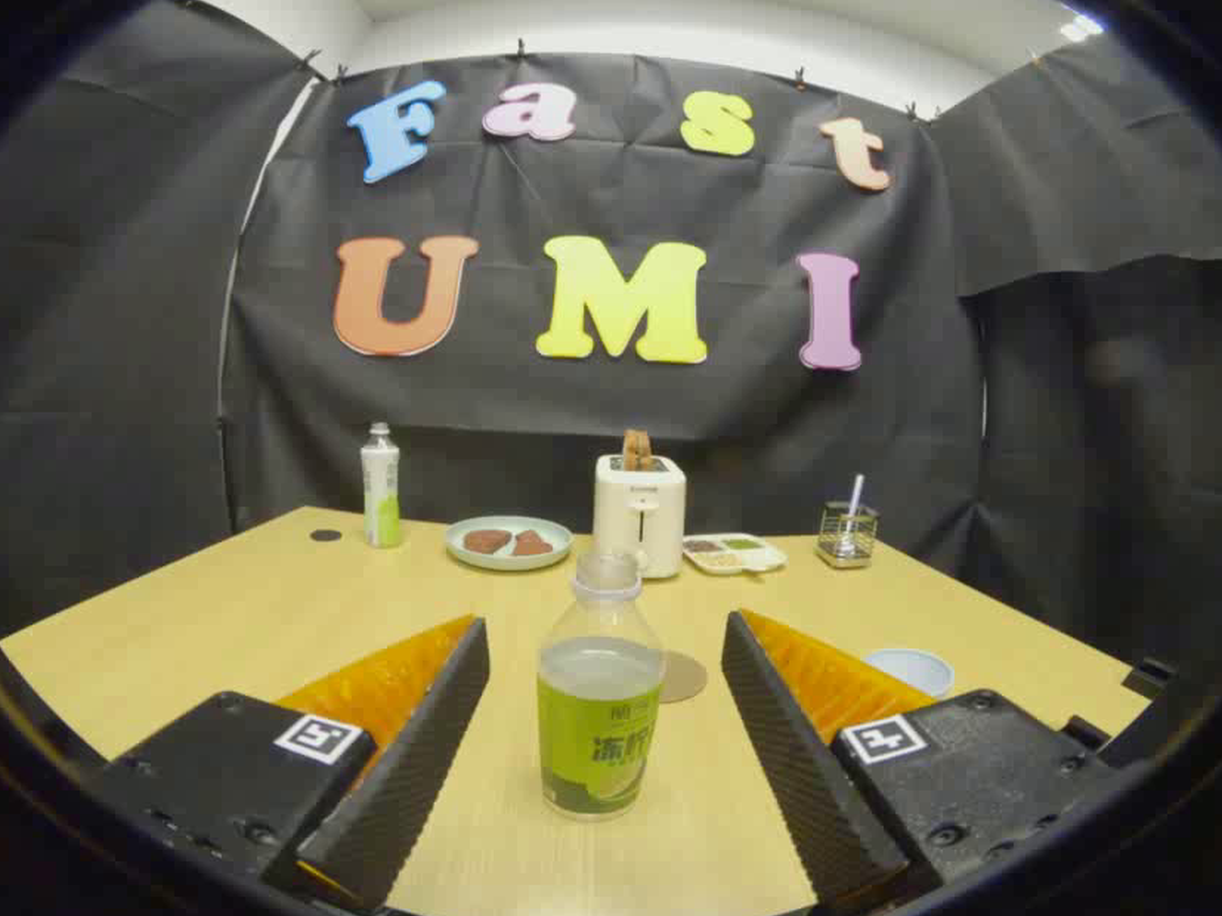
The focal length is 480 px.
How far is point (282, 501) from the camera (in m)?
0.84
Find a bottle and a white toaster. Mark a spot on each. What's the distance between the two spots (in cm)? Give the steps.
Bottle: at (600, 696), depth ≈ 17.0 cm
White toaster: at (640, 513), depth ≈ 61.9 cm
Offset in the image plane ≈ 4.1 cm
Depth offset = 61.9 - 17.0 = 44.9 cm
Distance = √(offset in the image plane² + depth offset²) = √(4.1² + 44.9²) = 45.1 cm
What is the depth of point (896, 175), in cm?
92.2
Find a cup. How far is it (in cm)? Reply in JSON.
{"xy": [909, 668], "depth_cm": 25.2}
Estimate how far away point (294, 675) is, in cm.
28.2
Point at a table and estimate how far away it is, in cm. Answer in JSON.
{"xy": [247, 618], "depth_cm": 34.9}
